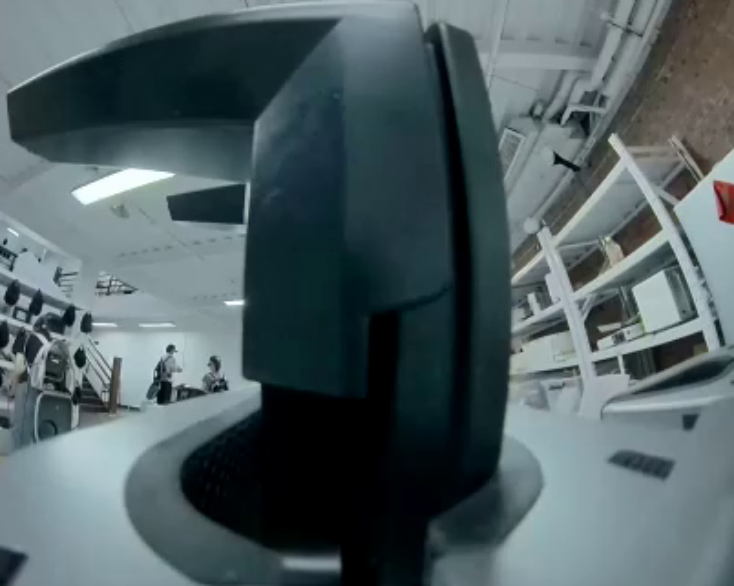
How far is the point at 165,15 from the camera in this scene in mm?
837

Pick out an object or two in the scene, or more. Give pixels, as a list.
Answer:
- sewing machine [373,241]

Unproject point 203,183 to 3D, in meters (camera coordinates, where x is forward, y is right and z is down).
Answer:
(2.230, -1.567, -1.032)

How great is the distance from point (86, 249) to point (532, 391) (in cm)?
567.5

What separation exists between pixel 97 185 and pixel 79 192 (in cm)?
27.5

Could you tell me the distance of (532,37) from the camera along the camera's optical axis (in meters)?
1.285

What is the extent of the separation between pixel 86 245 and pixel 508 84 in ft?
17.152

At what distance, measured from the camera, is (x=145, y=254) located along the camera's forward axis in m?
3.216

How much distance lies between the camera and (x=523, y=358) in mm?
2644

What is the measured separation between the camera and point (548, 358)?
2157mm

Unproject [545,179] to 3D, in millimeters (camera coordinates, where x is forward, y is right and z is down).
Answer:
(2384, 1789, -1052)

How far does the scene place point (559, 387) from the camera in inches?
77.82

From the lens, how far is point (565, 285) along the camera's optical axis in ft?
6.131

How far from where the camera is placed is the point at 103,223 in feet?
8.073
